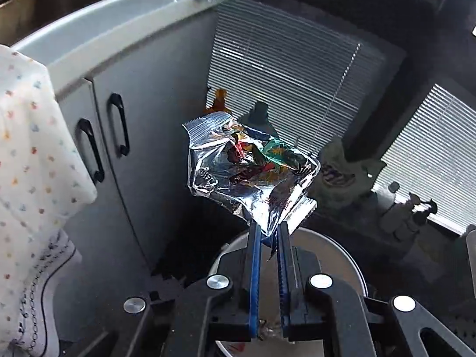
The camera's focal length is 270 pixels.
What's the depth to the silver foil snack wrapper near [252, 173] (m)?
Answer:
0.147 meters
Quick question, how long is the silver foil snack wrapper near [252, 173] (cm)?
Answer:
7.9 centimeters
